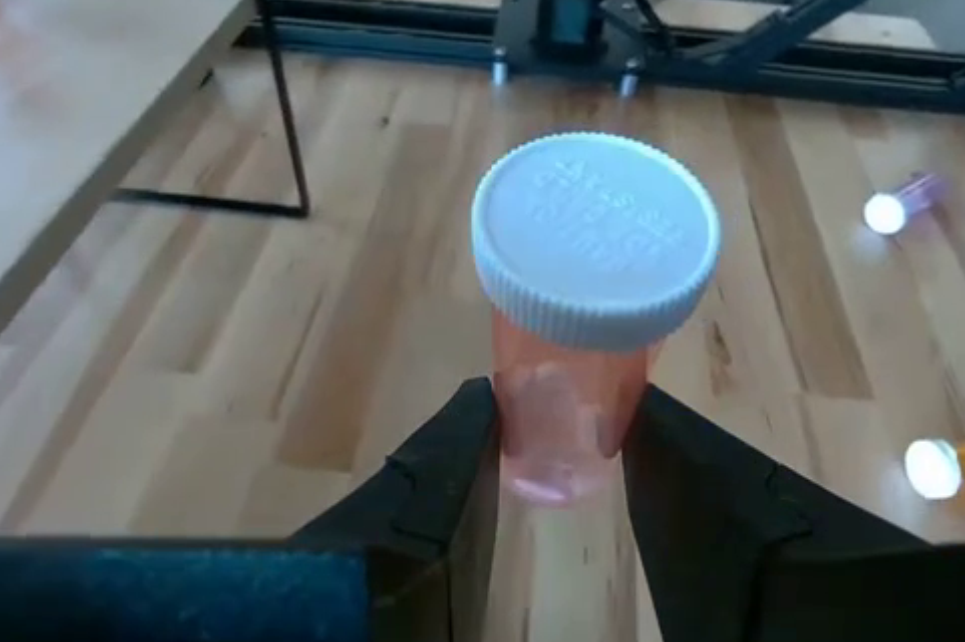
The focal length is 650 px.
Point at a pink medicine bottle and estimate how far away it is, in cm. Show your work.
Location: (594, 213)
Opposite edges: (495, 328), (698, 301)
Size in the image = √((698 − 495)² + (328 − 301)²) = 205 px
True size ≈ 2.4 cm
Depth = focal length × true size / size in the image = 650 × 2.4 / 205 = 7.6 cm
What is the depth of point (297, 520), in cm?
28.9
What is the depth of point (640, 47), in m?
0.538
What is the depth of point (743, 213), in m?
0.447
